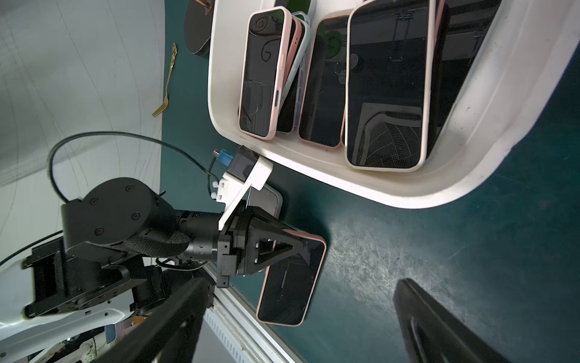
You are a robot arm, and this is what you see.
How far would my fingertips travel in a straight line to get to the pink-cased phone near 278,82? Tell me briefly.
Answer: 0.234 m.
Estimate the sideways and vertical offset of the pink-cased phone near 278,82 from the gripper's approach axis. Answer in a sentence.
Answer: It's 0.023 m to the left and 0.073 m up.
